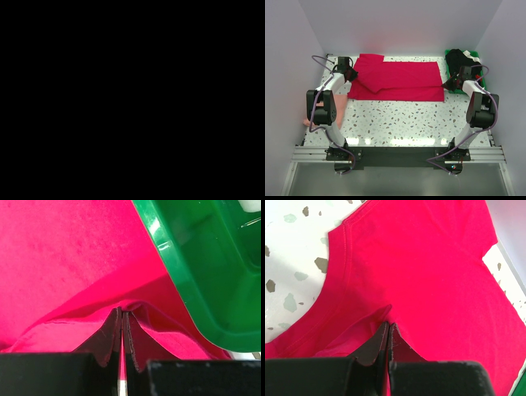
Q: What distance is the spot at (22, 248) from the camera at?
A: 292 mm
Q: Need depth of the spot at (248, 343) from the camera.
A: 107 mm
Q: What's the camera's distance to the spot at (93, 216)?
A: 201 mm
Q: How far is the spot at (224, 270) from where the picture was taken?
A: 128 mm
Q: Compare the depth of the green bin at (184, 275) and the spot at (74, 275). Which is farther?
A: the spot at (74, 275)
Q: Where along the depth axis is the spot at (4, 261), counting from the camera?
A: 335 mm
